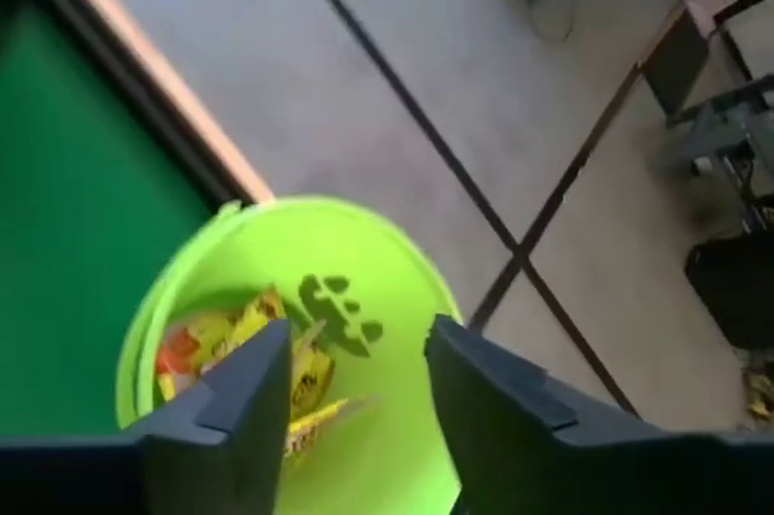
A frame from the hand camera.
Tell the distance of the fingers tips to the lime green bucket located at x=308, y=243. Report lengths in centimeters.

11.7 cm.

